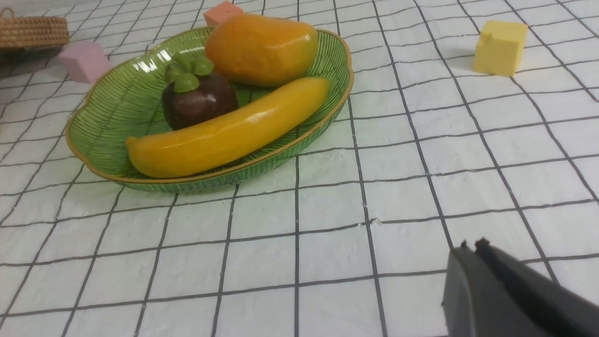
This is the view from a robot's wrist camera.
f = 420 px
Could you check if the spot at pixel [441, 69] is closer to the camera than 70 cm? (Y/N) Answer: Y.
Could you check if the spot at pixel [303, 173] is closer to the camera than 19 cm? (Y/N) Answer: N.
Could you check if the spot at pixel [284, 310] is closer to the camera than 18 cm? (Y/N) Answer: N.
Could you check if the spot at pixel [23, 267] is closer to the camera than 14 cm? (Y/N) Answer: N.
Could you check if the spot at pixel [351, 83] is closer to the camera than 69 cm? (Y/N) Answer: Y.
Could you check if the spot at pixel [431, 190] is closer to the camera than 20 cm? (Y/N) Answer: N.
